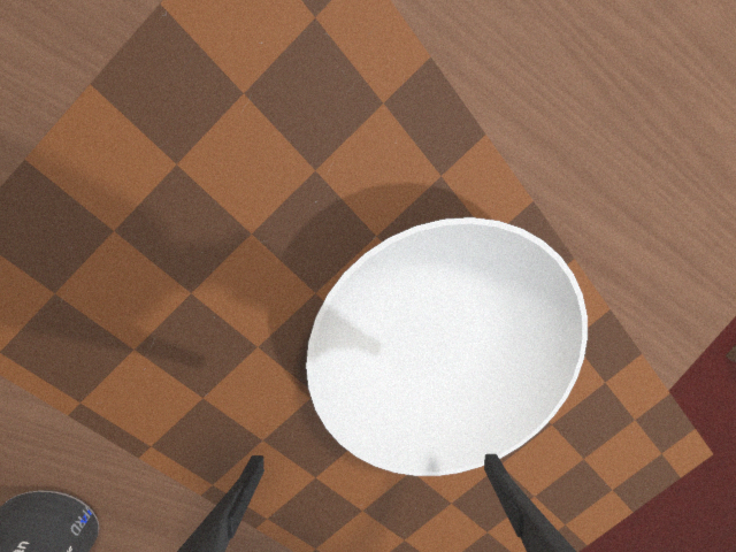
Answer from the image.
**Find which of the bowl at [446, 346] and the spot at pixel [395, 498] lies farther from the camera.**
the spot at pixel [395, 498]

**Would you say the spot at pixel [389, 546] or the spot at pixel [311, 41] is farther from the camera?**
the spot at pixel [389, 546]

**Which has the larger depth value, the spot at pixel [20, 413] or the spot at pixel [260, 550]?**
the spot at pixel [260, 550]

